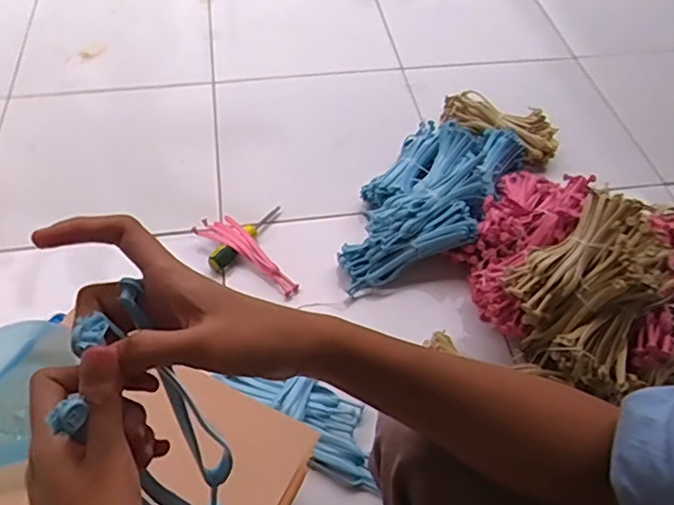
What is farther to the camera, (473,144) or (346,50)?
(346,50)

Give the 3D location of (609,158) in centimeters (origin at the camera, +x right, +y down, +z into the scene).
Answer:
(59.3, -20.4, 128.4)

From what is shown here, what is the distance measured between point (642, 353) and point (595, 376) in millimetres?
65

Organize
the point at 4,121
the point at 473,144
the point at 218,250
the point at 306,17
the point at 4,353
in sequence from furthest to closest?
the point at 306,17 → the point at 4,121 → the point at 473,144 → the point at 218,250 → the point at 4,353

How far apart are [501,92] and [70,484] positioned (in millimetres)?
1185

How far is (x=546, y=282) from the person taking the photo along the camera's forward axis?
0.736m

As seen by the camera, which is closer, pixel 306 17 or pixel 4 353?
pixel 4 353

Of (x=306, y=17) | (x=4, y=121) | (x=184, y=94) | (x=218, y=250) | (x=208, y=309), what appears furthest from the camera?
(x=306, y=17)

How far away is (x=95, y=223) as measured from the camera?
288mm

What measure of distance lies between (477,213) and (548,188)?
0.127 meters

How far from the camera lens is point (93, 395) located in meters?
0.254

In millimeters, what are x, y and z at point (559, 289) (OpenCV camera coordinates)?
(274, 46, 728)

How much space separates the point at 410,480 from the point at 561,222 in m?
0.503

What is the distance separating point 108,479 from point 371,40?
4.229ft

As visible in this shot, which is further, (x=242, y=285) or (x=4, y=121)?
(x=4, y=121)

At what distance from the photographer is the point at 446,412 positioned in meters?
0.323

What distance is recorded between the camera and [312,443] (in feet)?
1.633

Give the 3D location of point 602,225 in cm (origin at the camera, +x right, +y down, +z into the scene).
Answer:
(33.5, -3.4, 74.6)

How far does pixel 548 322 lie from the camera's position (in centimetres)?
74.9

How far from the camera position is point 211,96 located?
1.178m

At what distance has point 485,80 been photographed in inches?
48.67

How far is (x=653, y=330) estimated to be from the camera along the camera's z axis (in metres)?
0.734

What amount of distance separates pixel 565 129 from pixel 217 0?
855 millimetres
